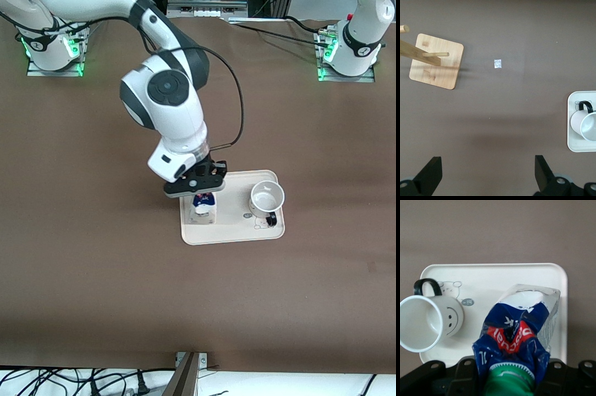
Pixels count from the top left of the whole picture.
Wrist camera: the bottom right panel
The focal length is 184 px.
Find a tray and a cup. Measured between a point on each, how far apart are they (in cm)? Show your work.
Tray: at (513, 273), depth ~ 37.2 cm
Cup: at (425, 321), depth ~ 38.1 cm
Gap in the image plane ~ 20.9 cm
Depth gap = 38.1 - 37.2 = 0.9 cm
Distance = sqrt(gap in the image plane**2 + depth gap**2) = sqrt(20.9**2 + 0.9**2) = 20.9 cm
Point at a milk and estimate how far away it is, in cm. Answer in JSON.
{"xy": [515, 334], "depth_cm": 12.0}
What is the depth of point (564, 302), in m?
0.352
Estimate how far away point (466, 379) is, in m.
0.095
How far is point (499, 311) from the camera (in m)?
0.141
